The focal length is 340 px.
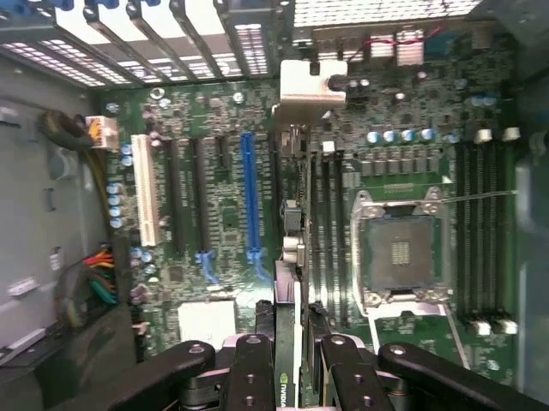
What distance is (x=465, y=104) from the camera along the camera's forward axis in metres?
0.257

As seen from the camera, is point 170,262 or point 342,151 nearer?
point 342,151

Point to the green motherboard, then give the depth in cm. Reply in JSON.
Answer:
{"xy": [225, 224], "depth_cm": 27.1}

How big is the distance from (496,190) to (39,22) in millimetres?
309

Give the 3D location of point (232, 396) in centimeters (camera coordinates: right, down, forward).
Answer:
(-0.9, 4.2, 7.5)

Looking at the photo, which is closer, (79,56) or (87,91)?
(79,56)

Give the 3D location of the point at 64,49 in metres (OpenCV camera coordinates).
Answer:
(-0.113, -0.087, 0.181)

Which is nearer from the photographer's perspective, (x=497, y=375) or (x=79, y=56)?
(x=79, y=56)

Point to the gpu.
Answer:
(286, 296)

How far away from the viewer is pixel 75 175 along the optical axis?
0.241 metres

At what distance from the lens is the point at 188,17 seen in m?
0.159

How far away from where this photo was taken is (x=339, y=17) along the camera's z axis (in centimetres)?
20.8

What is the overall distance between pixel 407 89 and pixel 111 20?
206mm

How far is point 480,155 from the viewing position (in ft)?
0.842

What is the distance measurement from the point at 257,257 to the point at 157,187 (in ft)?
0.320

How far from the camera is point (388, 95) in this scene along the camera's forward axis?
0.848 feet

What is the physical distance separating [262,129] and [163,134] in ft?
0.256

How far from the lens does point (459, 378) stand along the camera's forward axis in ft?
0.279

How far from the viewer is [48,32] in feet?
0.527
